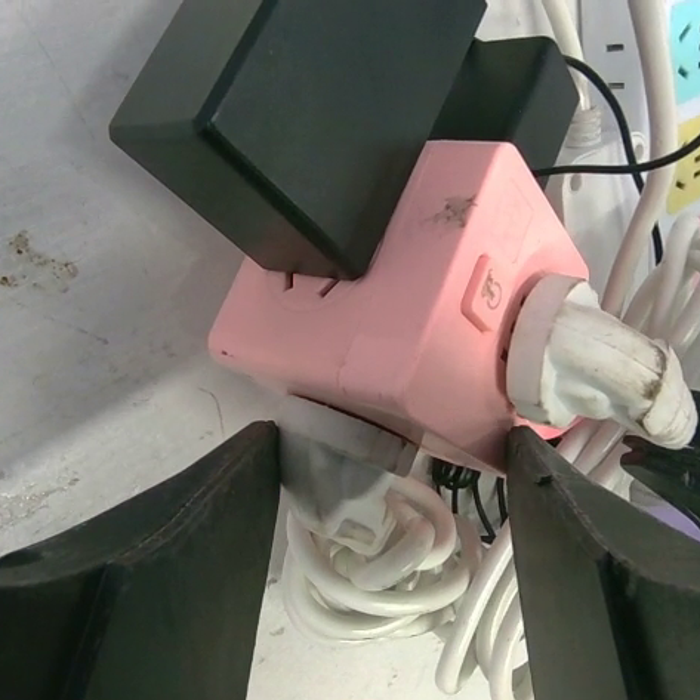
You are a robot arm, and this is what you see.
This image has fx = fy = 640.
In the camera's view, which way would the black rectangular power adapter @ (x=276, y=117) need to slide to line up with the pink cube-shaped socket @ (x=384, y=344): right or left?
Right.
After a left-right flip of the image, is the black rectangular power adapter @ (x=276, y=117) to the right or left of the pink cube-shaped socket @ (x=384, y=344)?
Right.
